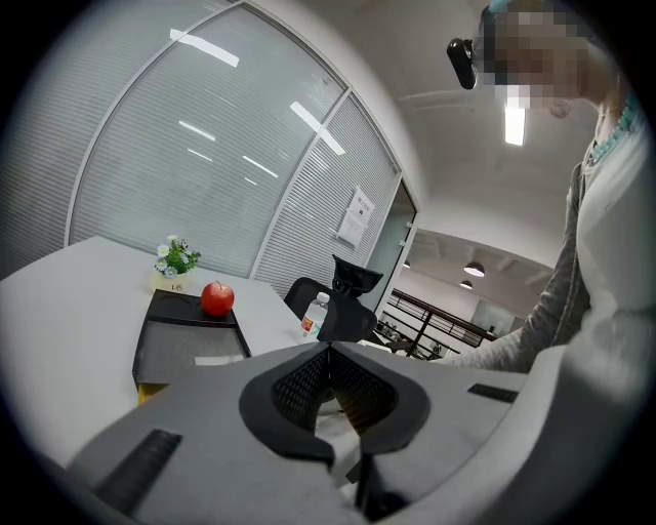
Say whether pixel (403, 198) is located less than 400 cm from the camera that shot this.
a) Yes
b) No
a
Can you see whether pixel (354, 366) or pixel (253, 225) is farther from the camera?
a) pixel (354, 366)
b) pixel (253, 225)
b
Guess how far pixel (253, 137) is from the lens.
a) 529.7 cm
b) 66.1 cm
c) 264.7 cm
d) 132.3 cm
b
